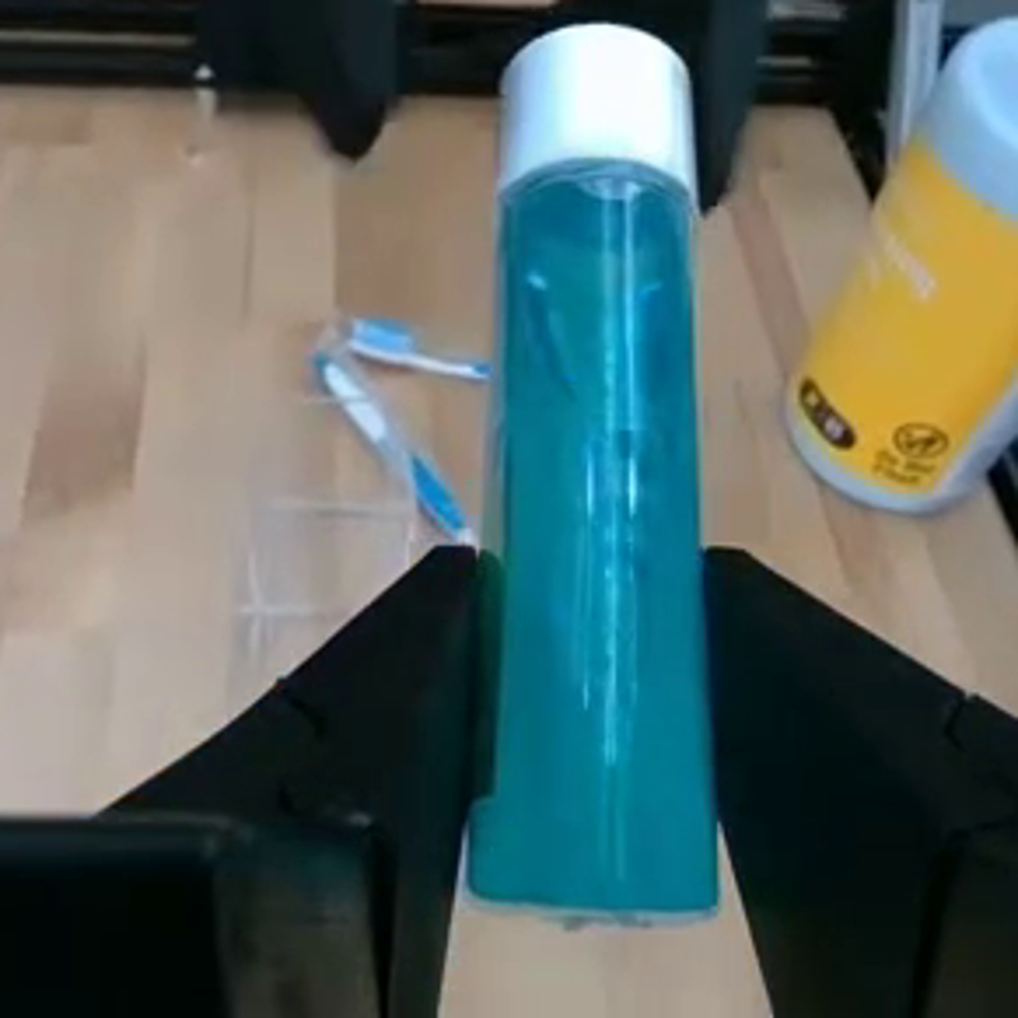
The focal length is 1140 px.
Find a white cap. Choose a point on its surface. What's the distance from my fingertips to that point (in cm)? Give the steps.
Where the fingertips would meet: at (580, 597), depth ~ 11.0 cm
White cap: at (592, 78), depth ~ 12.1 cm
Forward = object depth - fingertip depth = 12.1 - 11.0 = 1.1 cm
Right of the fingertips ~ 0.2 cm
Down from the fingertips ~ -5.3 cm
Straight-line distance = sqrt(forward**2 + right**2 + down**2) = sqrt(1.1**2 + 0.2**2 + (-5.3)**2) = 5.4 cm
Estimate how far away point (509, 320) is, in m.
0.111
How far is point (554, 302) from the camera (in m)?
0.108
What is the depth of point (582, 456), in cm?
10.0
